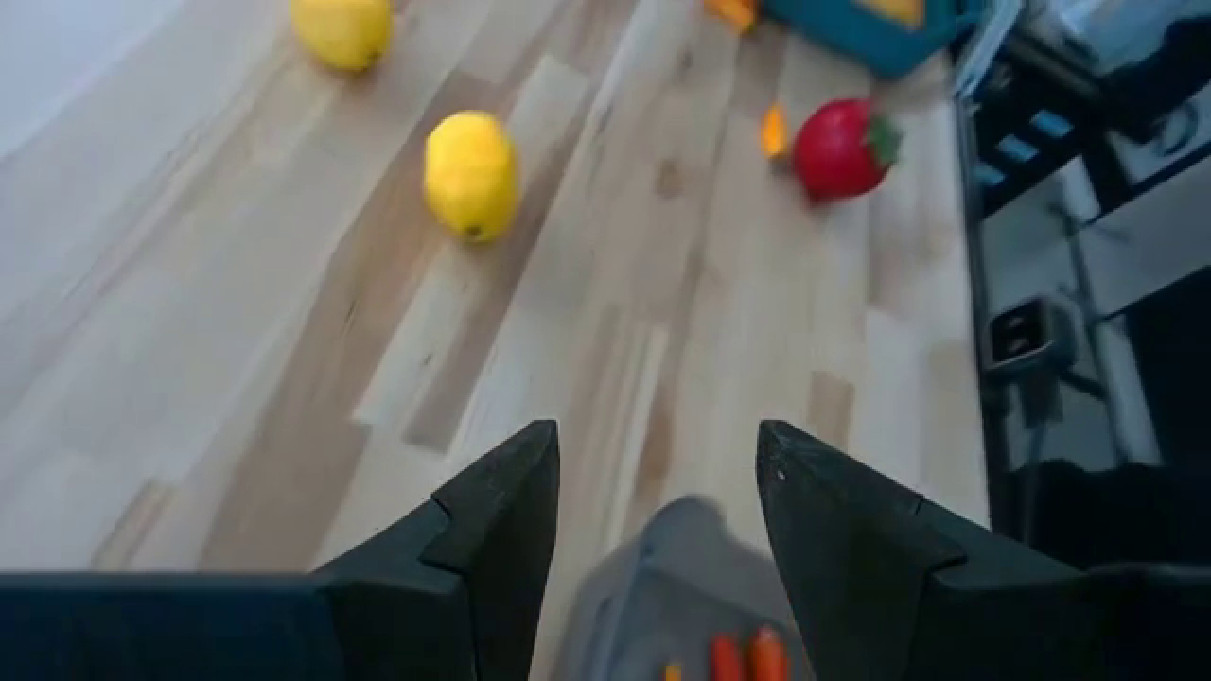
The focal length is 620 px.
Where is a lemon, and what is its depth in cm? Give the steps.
Pixel: (468, 144)
Endpoints: (471, 112), (471, 239)
Size in pixels = 239 - 112 = 127 px
Real size ≈ 6.4 cm
Depth = focal length × real size / size in pixels = 620 × 6.4 / 127 = 31.2 cm
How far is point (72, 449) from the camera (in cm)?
22.4
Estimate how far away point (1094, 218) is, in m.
2.393
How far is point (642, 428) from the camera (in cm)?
31.3
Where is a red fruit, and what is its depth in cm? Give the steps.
Pixel: (846, 140)
Endpoints: (809, 119), (876, 186)
Size in pixels = √((876 - 809)² + (186 - 119)²) = 95 px
Real size ≈ 6.4 cm
Depth = focal length × real size / size in pixels = 620 × 6.4 / 95 = 41.8 cm
